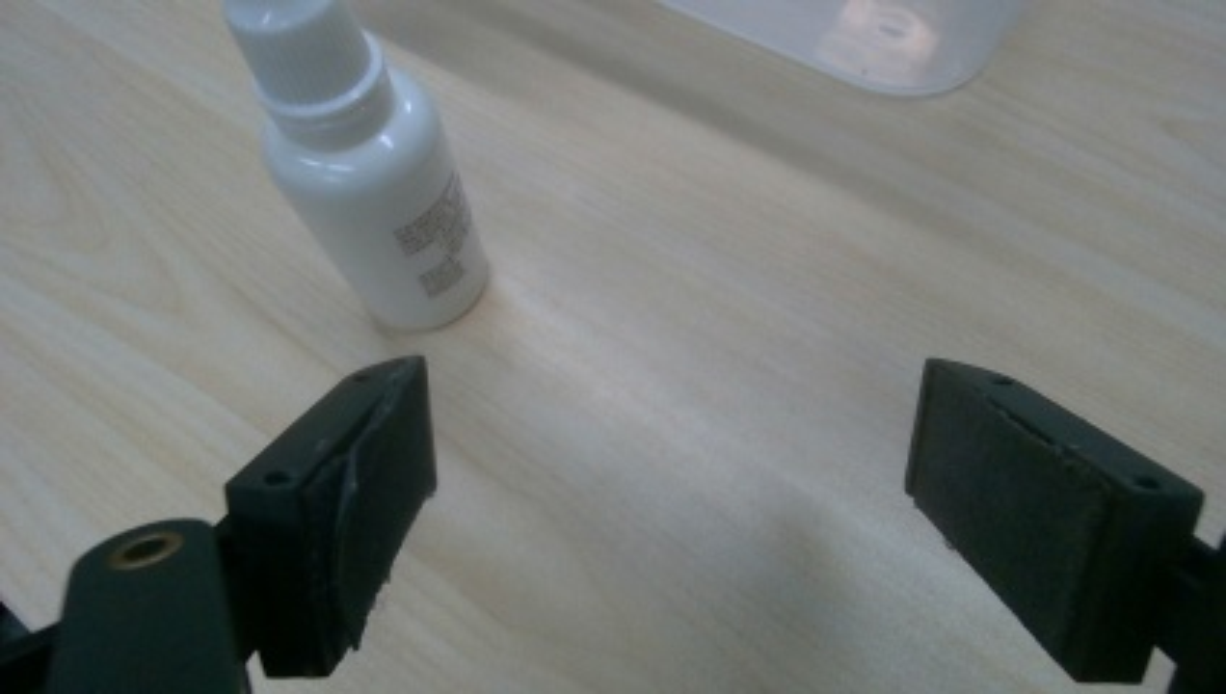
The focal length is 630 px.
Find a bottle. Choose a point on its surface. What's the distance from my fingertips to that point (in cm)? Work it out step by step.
Where the fingertips would meet: pixel (661, 395), depth ≈ 11.2 cm
Bottle: pixel (380, 186), depth ≈ 10.4 cm
Ahead = object depth − fingertip depth = 10.4 − 11.2 = -0.8 cm
Right of the fingertips ≈ -4.7 cm
Down from the fingertips ≈ -3.5 cm
Distance = √(ahead² + right² + down²) = √((-0.8)² + (-4.7)² + (-3.5)²) = 5.9 cm
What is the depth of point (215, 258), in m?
0.157
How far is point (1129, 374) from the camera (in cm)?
14.0
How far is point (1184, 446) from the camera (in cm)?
13.4
